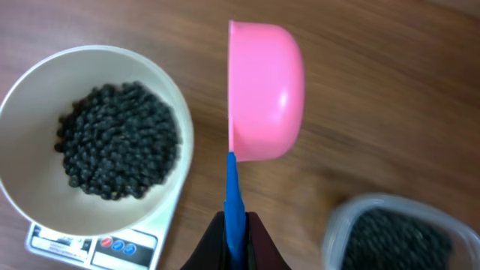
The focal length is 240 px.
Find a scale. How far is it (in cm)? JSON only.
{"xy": [127, 250], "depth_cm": 28.2}
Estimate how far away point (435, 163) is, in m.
0.330
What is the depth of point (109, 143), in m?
0.252
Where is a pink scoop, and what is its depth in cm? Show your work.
Location: (265, 64)
Opposite edges: (228, 91), (304, 91)
Size in the image = 304 − 228 = 76 px
Actual size ≈ 3.9 cm
Depth = focal length × actual size / size in the image = 240 × 3.9 / 76 = 12.3 cm
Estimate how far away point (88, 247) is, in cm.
28.1
